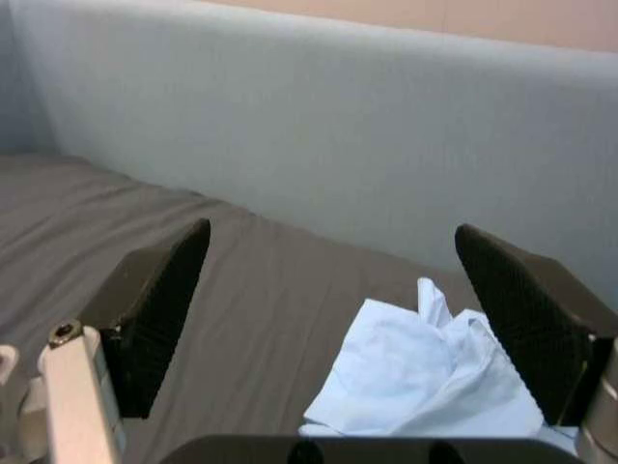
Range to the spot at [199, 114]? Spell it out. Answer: Thirty-one inches
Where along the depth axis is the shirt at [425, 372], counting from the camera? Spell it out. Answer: Fifteen inches
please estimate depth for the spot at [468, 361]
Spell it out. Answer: Fourteen inches
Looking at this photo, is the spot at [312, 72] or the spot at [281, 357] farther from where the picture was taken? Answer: The spot at [312, 72]
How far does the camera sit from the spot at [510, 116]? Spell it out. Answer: Twenty-four inches
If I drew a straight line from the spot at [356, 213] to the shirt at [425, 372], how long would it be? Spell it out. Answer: Sixteen inches
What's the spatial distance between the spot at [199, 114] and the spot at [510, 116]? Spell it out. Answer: Twenty-seven inches
